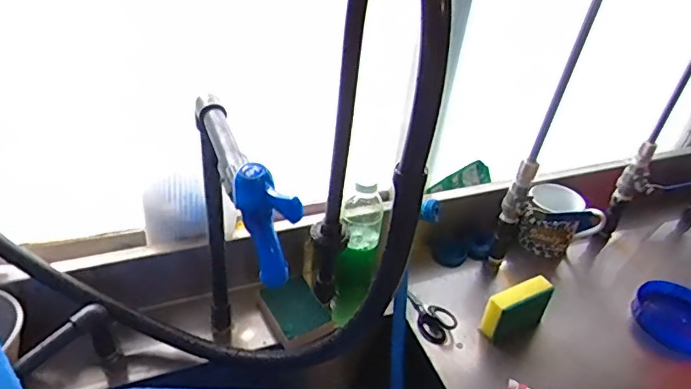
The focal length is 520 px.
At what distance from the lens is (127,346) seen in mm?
696

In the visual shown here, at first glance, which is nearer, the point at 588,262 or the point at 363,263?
the point at 363,263

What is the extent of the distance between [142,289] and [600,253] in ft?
2.56

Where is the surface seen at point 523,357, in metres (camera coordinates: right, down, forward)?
(0.251, 0.229, 0.726)

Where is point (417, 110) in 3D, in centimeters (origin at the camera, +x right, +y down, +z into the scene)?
(5.1, -5.9, 36.5)

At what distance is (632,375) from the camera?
0.73 m

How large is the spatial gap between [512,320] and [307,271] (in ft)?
1.03

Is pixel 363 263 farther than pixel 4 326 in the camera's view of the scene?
Yes

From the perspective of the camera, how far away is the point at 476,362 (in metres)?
0.70

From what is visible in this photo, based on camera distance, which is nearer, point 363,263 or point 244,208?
point 244,208

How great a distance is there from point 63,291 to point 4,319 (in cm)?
6.7

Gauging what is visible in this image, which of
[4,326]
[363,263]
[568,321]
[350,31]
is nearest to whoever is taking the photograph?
[350,31]

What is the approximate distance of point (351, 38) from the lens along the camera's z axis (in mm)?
496

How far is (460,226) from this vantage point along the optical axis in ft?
2.92

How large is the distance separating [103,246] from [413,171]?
1.954ft

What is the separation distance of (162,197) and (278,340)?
0.25 meters

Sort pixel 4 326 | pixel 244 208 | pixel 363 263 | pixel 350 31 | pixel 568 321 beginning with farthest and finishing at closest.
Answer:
pixel 568 321 > pixel 363 263 > pixel 4 326 > pixel 350 31 > pixel 244 208

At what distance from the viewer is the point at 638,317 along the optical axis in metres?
0.79

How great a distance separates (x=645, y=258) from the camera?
94.6cm

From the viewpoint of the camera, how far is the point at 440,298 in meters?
0.81

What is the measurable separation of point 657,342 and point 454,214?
351 mm

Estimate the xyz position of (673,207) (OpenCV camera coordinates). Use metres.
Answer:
(0.650, 0.026, 1.021)

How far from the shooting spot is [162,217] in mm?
698
